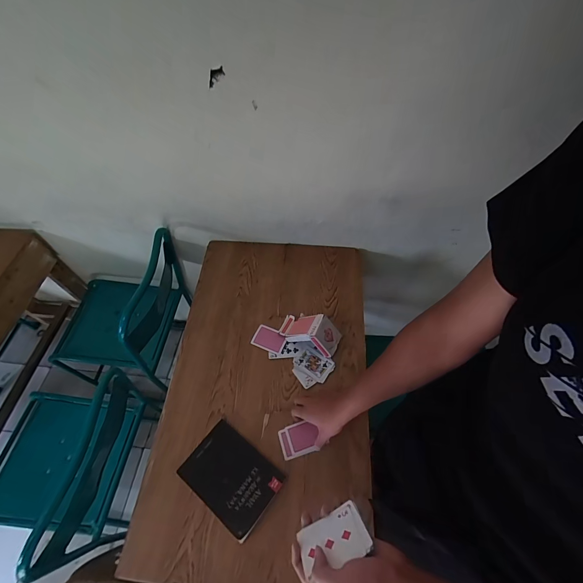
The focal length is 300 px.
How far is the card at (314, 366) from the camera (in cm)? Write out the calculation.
Edges: (295, 356), (326, 379)
True size ~ 9.5 cm
Size in pixels = sqrt((326 - 295)**2 + (379 - 356)**2) = 39 px
Depth = focal length * true size / size in pixels = 300 * 9.5 / 39 = 73.1 cm
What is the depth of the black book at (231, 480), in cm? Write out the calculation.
Edges: (194, 448), (263, 512)
True size ~ 19.6 cm
Size in pixels = sqrt((263 - 194)**2 + (512 - 448)**2) = 94 px
Depth = focal length * true size / size in pixels = 300 * 19.6 / 94 = 62.6 cm
